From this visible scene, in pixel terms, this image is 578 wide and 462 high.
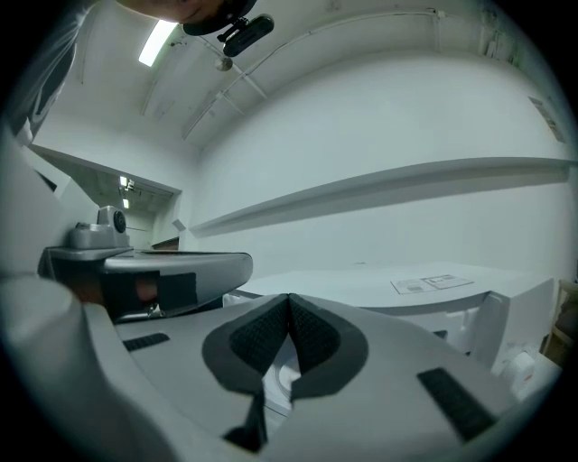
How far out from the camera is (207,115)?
1.494 meters

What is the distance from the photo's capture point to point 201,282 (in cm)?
7.7

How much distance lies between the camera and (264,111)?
1296 millimetres

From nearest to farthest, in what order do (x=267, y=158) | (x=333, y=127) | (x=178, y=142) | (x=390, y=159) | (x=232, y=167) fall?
(x=390, y=159) → (x=333, y=127) → (x=267, y=158) → (x=232, y=167) → (x=178, y=142)

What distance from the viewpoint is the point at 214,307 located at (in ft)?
0.599

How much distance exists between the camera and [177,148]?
1707mm

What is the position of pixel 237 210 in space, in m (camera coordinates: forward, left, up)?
(1.214, 0.474, 0.174)

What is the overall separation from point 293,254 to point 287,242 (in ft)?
0.330

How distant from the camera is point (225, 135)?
168.2 centimetres

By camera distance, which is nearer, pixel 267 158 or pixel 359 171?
pixel 359 171

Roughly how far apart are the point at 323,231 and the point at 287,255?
330mm

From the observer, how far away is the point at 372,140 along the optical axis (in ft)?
2.186

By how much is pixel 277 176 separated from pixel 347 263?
79.4cm

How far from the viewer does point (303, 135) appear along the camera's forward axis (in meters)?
0.944

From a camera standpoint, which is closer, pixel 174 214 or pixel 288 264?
pixel 288 264

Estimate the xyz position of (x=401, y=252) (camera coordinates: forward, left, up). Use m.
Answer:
(0.636, -0.627, -0.128)

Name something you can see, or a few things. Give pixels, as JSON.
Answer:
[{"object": "plate", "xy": [280, 379]}]

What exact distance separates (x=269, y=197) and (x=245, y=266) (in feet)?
3.141
